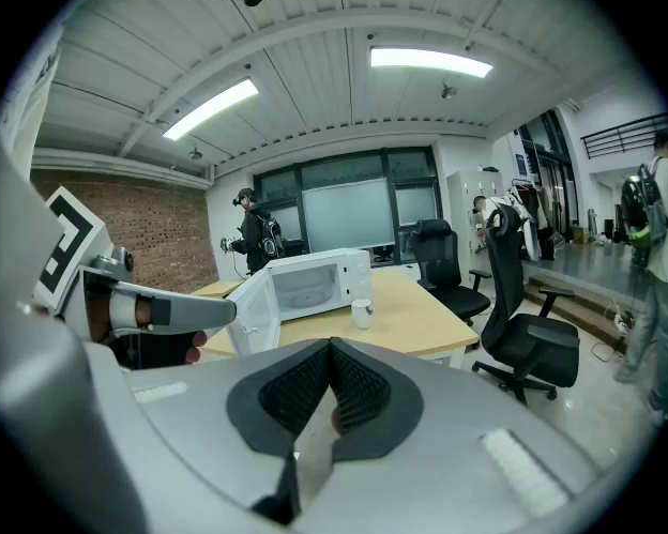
The range from the camera to the spot at pixel (439, 345) is 0.39 m.
The depth at the spot at pixel (323, 133) is 2.25 m.
By my estimate, the spot at pixel (460, 201) is 1.92 m from the camera.
Checking the spot at pixel (293, 159) against the spot at pixel (470, 201), the farther from the camera turns out to be the spot at pixel (293, 159).
The spot at pixel (343, 315) appears at a camera distance of 0.67 m.
The estimated depth of the spot at pixel (449, 193) from the camera is 2.17 m.
The distance of the spot at pixel (293, 159) from the spot at pixel (323, 133) is about 0.74 m.
